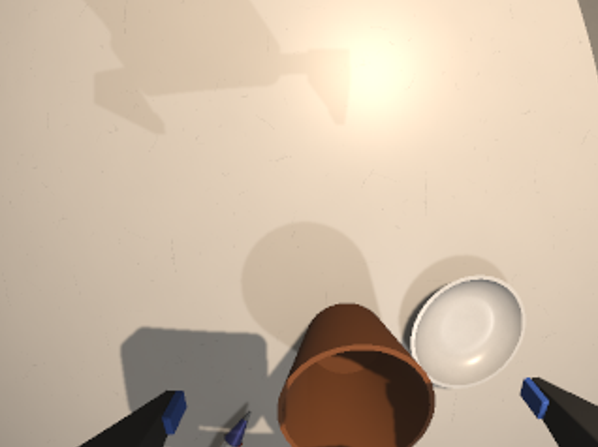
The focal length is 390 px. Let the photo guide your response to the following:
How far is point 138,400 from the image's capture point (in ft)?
1.011

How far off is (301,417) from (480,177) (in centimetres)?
20.8

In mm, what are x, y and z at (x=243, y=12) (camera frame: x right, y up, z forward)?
(-42, 153, 255)

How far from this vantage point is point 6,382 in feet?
1.041

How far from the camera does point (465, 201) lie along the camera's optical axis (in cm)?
26.9

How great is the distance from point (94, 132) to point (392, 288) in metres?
0.258

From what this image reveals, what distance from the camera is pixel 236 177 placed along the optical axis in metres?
0.274

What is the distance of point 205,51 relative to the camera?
0.261 metres

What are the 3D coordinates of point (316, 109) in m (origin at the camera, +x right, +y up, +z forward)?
(0.012, 0.079, 0.264)

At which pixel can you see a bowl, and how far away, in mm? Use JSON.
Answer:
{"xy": [469, 331], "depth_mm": 280}

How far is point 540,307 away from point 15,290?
0.467m

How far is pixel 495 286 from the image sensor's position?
0.864 feet

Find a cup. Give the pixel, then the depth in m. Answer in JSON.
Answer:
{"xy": [354, 393], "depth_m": 0.266}

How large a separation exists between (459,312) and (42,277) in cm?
35.2

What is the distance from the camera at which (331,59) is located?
0.847ft

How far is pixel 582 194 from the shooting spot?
0.263 metres
